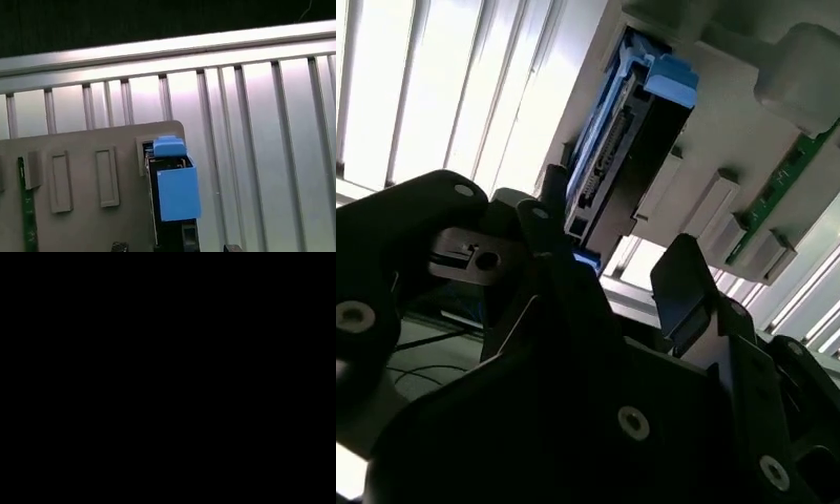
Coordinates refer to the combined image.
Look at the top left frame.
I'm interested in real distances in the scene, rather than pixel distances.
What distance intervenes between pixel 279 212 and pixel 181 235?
0.641 feet

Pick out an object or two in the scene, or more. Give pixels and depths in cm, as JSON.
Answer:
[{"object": "green memory stick", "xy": [27, 221], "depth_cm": 28.3}, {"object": "disk", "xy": [176, 194], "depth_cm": 16.0}]

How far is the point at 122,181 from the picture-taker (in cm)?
30.7

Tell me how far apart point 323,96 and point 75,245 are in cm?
29.5

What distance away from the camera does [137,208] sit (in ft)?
1.006

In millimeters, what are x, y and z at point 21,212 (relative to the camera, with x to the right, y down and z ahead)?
(-144, 85, 299)

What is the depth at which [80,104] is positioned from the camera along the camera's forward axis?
31.6 cm

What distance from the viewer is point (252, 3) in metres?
1.165

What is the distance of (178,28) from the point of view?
1137 millimetres

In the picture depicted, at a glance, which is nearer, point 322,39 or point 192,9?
point 322,39

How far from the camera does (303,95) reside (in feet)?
1.088

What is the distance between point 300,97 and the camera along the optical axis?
33.1 centimetres

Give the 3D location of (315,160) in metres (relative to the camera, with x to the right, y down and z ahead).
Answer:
(0.154, 0.036, 0.329)

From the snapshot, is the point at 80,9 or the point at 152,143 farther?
the point at 80,9

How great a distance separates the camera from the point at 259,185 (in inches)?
12.72

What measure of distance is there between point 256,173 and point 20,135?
0.804ft

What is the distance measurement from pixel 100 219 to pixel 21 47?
995 millimetres

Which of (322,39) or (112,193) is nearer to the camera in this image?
(112,193)
